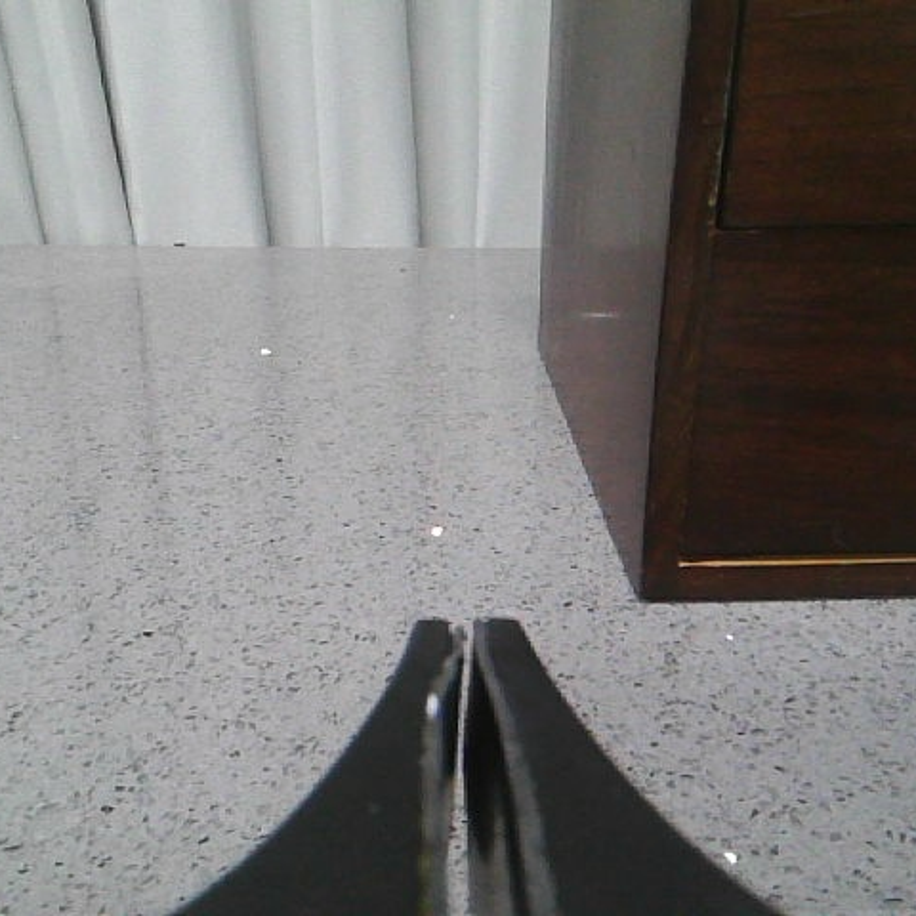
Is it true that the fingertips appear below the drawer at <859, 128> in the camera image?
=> yes
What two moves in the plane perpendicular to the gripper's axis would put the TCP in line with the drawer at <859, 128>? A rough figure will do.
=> 4 inches to the right / 2 inches up
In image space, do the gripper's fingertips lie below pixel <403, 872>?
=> no
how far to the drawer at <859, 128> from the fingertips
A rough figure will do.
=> 8 inches
